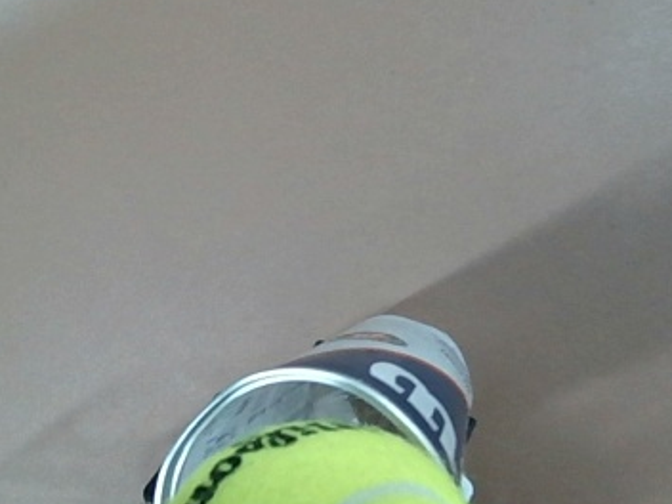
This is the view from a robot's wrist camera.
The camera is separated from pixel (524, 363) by 360 mm.
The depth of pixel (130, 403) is 405 mm.
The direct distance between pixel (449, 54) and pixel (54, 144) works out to 215 mm.
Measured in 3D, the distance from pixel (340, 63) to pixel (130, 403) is 213 mm.
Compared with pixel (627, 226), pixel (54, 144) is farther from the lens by 60 mm.
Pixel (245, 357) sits 389 mm from the camera.
